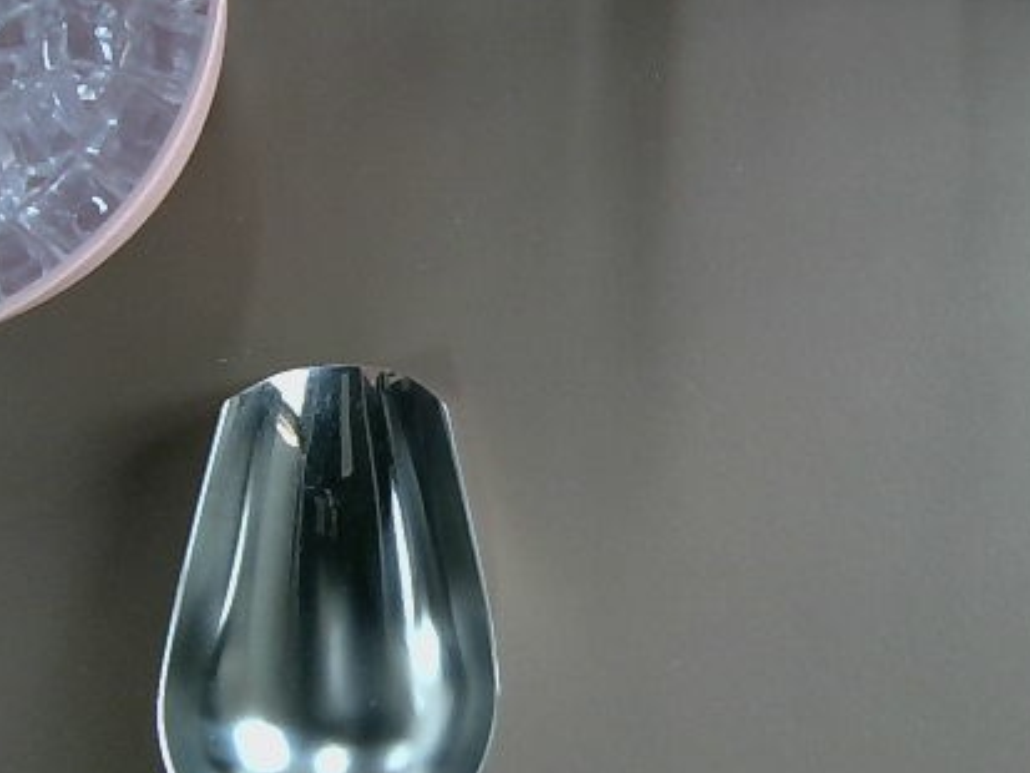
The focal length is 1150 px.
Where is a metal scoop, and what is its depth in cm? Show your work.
Pixel: (325, 691)
Edges: (175, 610), (494, 671)
Span in the image = √((494 - 175)² + (671 - 610)²) = 325 px
Physical span ≈ 9.5 cm
Distance = focal length · physical span / span in the image = 1150 · 9.5 / 325 = 33.6 cm
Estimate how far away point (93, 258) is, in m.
0.287
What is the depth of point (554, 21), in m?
0.387
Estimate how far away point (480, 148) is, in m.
0.383
